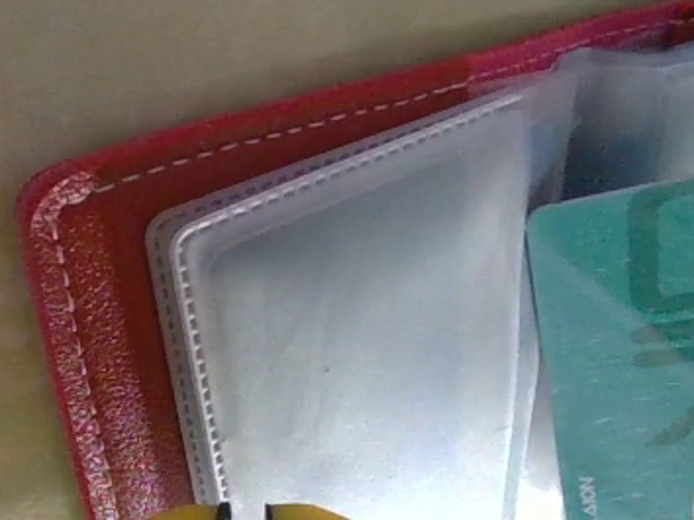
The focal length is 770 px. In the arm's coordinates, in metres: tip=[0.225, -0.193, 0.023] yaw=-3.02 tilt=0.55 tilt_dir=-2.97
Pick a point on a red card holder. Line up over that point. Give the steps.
Red card holder: pixel (87, 212)
Where the gripper would land: (229, 472)
Error right in the picture ≈ -0.014 m
Error up in the picture ≈ 0.038 m
Picture right, in the arm's axes = (cos(yaw), sin(yaw)) = (cos(-3.02), sin(-3.02)) = (-0.993, -0.121)
Picture up, in the arm's axes = (-sin(yaw), cos(yaw)) = (0.121, -0.993)
Move = error right * picture right + error up * picture up = -0.014 * (-0.993, -0.121) + 0.038 * (0.121, -0.993) = (0.018, -0.036) m
Goal = tip + move = (0.225, -0.193) + (0.018, -0.036) = (0.243, -0.229) m
Distance to move = sqrt(0.018^2 + (-0.036)^2) = 0.040 m
Lined up to begin with (within 0.02 m)? 0.040 >= 0.02, so no
